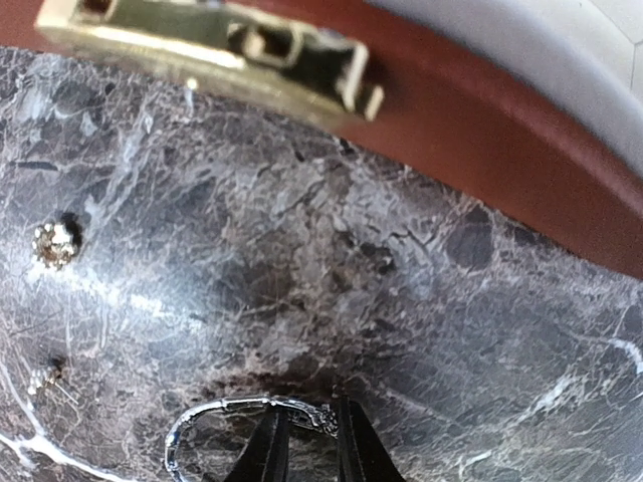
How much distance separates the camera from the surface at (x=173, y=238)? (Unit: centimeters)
8.4 cm
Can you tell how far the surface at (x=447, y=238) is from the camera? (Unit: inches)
3.4 in
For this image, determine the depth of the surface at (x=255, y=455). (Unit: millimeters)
67 mm
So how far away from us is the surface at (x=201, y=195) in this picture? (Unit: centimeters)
8.2 cm
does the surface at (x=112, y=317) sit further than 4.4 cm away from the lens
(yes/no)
yes
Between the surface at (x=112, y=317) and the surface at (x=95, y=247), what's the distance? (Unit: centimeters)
2.1 cm
